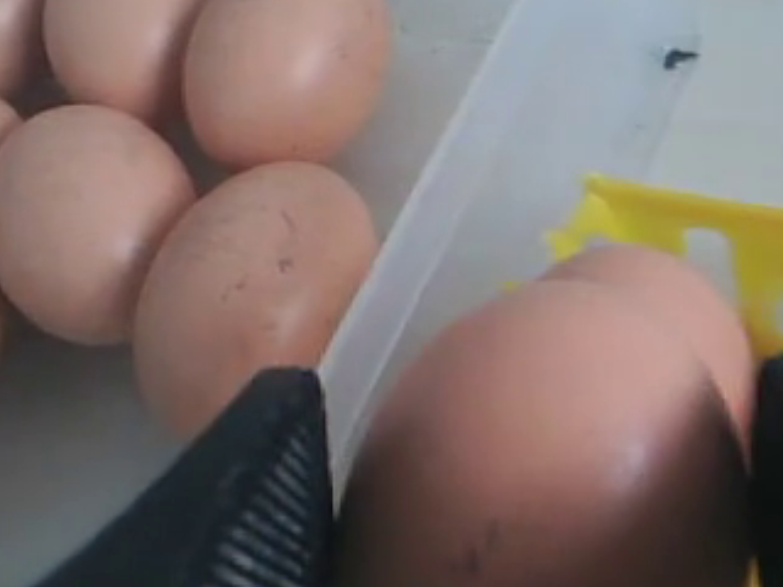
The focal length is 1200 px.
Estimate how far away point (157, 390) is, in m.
0.22
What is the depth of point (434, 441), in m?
0.11
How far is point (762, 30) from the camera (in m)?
0.29
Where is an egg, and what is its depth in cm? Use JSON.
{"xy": [89, 189], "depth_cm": 23.7}
